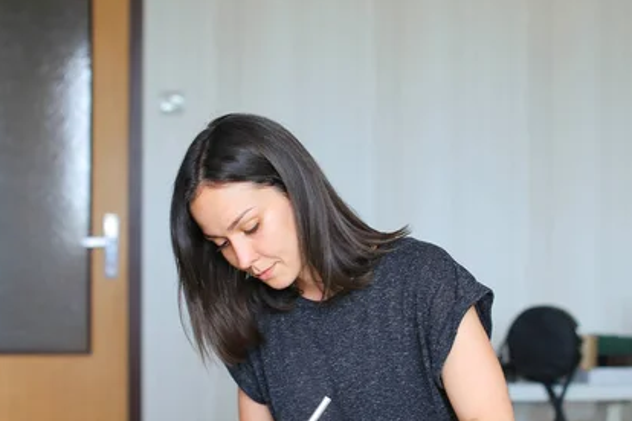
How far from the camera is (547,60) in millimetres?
4172

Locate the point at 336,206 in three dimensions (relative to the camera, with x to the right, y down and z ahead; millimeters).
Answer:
(33, -6, 1753)

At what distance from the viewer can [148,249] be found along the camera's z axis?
160 inches

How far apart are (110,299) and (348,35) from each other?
133 centimetres

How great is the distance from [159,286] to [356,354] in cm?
234

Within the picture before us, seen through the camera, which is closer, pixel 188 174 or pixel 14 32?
pixel 188 174

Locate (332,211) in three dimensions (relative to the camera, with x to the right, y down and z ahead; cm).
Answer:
(3, 0, 174)

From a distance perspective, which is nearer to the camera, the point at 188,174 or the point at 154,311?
the point at 188,174

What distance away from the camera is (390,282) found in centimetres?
182

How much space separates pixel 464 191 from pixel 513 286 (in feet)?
1.33

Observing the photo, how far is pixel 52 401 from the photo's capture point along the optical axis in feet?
13.3

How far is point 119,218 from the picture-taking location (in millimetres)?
4082

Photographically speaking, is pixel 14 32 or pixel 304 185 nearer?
pixel 304 185

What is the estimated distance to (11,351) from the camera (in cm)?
405

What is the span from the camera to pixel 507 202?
4148 mm

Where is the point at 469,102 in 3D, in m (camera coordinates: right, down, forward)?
(0.58, -0.41, 4.15)

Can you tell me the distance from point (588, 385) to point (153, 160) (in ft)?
5.79

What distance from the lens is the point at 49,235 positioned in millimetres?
4085

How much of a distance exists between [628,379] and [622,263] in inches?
32.9

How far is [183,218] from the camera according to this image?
178cm

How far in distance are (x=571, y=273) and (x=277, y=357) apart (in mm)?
2505
